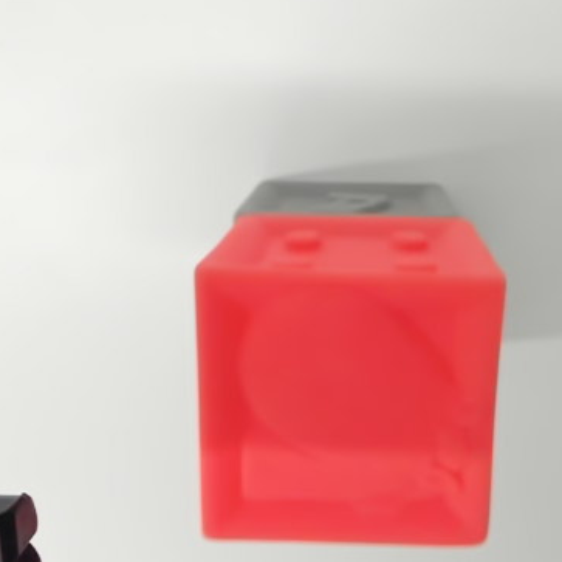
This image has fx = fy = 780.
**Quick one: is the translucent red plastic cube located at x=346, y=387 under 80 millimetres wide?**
Yes

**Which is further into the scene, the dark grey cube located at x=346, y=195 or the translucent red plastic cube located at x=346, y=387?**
The dark grey cube

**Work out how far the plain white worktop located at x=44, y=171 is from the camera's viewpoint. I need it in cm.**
23.4 centimetres

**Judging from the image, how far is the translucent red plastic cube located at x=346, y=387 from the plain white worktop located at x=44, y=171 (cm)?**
14.1 centimetres

